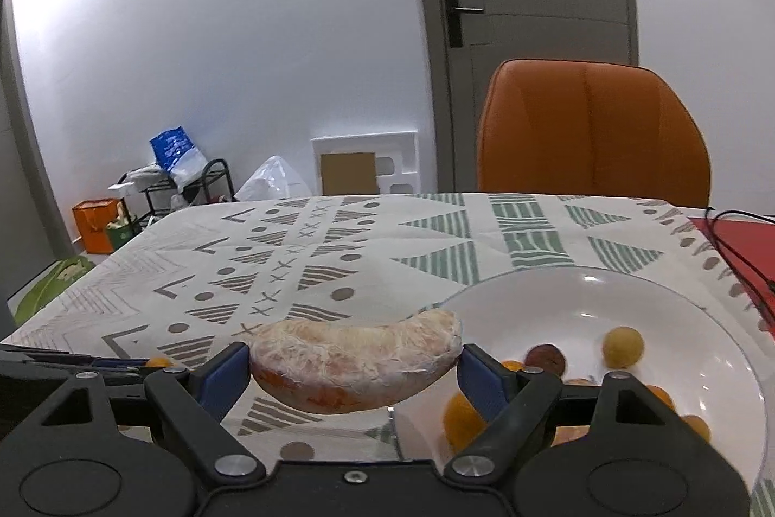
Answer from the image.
- Relative to the peeled segment, is the white plate at (565, 306) farther from or closer to the camera?
- Farther.
- Measured against the peeled segment, does the white plate at (565, 306) sit left or right in the frame?
- Right.
